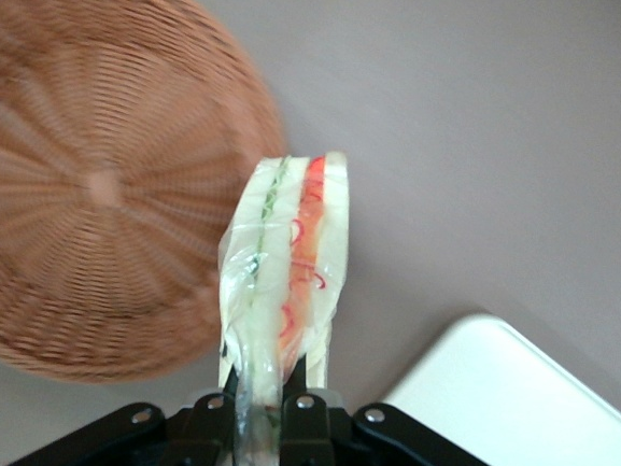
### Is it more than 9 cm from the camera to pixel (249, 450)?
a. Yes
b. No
a

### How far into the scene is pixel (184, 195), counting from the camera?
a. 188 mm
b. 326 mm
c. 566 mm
b

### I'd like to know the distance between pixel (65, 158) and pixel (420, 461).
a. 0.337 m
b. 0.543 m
a

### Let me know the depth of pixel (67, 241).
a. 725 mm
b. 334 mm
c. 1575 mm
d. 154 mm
b

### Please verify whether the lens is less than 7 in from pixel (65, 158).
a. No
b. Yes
a

